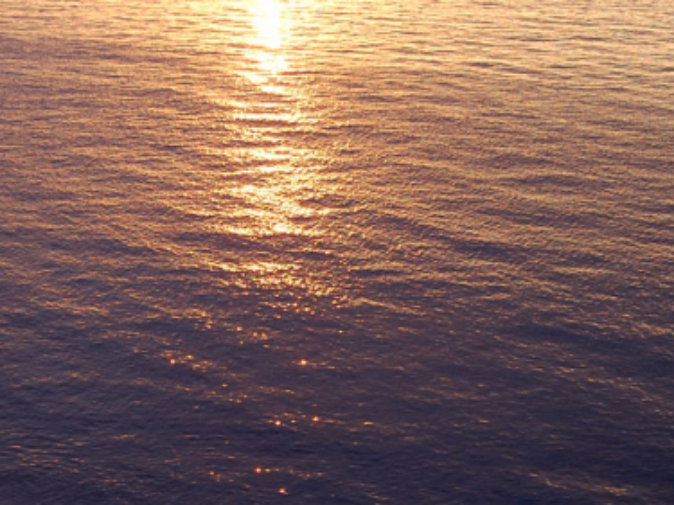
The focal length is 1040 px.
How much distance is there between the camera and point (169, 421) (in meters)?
15.9

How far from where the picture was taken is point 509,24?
61458 millimetres

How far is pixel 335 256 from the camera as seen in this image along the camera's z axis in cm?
2317

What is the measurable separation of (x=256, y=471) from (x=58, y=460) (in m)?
2.90

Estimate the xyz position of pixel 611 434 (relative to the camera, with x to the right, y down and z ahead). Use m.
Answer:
(4.10, 2.74, 15.82)

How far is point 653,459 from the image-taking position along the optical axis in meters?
15.1

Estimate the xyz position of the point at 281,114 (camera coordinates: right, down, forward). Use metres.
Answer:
(-2.05, -4.94, 37.81)

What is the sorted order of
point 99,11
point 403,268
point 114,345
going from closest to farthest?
point 114,345
point 403,268
point 99,11

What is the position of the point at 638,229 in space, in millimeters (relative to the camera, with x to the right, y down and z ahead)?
(6969, -508, 24816)

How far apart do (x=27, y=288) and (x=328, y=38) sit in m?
38.1

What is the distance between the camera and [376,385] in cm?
1718

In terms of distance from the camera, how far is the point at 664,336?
19052mm

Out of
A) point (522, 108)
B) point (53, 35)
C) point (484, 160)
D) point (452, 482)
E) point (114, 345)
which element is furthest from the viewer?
point (53, 35)

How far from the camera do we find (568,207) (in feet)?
87.4

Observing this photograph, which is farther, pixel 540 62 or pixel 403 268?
pixel 540 62

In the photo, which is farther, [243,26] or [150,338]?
[243,26]

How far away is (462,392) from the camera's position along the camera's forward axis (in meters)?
17.0

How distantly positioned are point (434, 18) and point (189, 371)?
166 ft

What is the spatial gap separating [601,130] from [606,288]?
1436 cm

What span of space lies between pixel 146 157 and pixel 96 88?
39.9 feet

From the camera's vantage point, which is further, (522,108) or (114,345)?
(522,108)

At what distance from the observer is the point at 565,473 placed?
14.8 m

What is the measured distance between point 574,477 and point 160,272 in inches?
418
